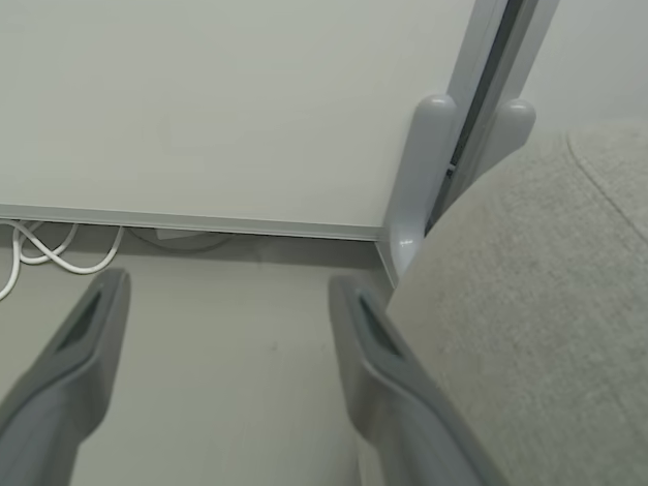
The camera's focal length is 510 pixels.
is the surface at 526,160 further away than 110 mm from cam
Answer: Yes
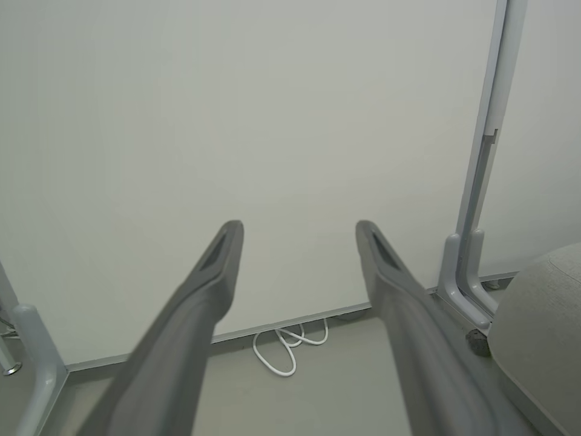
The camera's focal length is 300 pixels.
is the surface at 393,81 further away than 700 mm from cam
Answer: No
